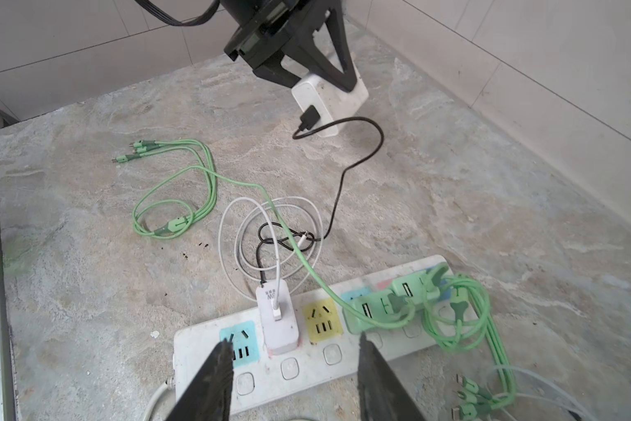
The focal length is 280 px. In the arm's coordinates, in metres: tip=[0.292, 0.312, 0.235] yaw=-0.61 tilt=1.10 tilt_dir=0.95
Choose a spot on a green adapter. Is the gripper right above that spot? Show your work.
Green adapter: at (384, 303)
Where the gripper would land: (285, 396)
Gap right in the picture ≈ 0.085 m
Gap up in the picture ≈ 0.060 m
Picture right, in the arm's axes = (cos(yaw), sin(yaw)) = (cos(-0.61), sin(-0.61)) = (0.820, -0.573)
Picture up, in the arm's axes = (-sin(yaw), cos(yaw)) = (0.573, 0.820)
Move = gap right · picture right + gap up · picture up = 0.085 · (0.820, -0.573) + 0.060 · (0.573, 0.820) = (0.104, 0.000) m
Goal = tip + move = (0.292, 0.312) + (0.104, 0.000) = (0.396, 0.312) m
Distance to move = √(0.104² + 0.000²) = 0.104 m
Lined up (within 0.02 m)? 0.104 ≥ 0.02, so no
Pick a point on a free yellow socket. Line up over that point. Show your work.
Free yellow socket: at (323, 321)
Where the gripper would land: (285, 396)
Gap right in the picture ≈ 0.038 m
Gap up in the picture ≈ 0.059 m
Picture right, in the arm's axes = (cos(yaw), sin(yaw)) = (cos(-0.61), sin(-0.61)) = (0.820, -0.573)
Picture up, in the arm's axes = (-sin(yaw), cos(yaw)) = (0.573, 0.820)
Move = gap right · picture right + gap up · picture up = 0.038 · (0.820, -0.573) + 0.059 · (0.573, 0.820) = (0.065, 0.027) m
Goal = tip + move = (0.292, 0.312) + (0.065, 0.027) = (0.357, 0.339) m
Distance to move = √(0.065² + 0.027²) = 0.070 m
Already lined up (within 0.02 m)? 0.070 ≥ 0.02, so no
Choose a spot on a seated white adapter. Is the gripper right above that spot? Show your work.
Seated white adapter: at (276, 319)
Where the gripper would land: (285, 396)
Gap right in the picture ≈ -0.007 m
Gap up in the picture ≈ 0.046 m
Picture right, in the arm's axes = (cos(yaw), sin(yaw)) = (cos(-0.61), sin(-0.61)) = (0.820, -0.573)
Picture up, in the arm's axes = (-sin(yaw), cos(yaw)) = (0.573, 0.820)
Move = gap right · picture right + gap up · picture up = -0.007 · (0.820, -0.573) + 0.046 · (0.573, 0.820) = (0.021, 0.042) m
Goal = tip + move = (0.292, 0.312) + (0.021, 0.042) = (0.313, 0.354) m
Distance to move = √(0.021² + 0.042²) = 0.047 m
Lined up (within 0.02 m)? 0.047 ≥ 0.02, so no
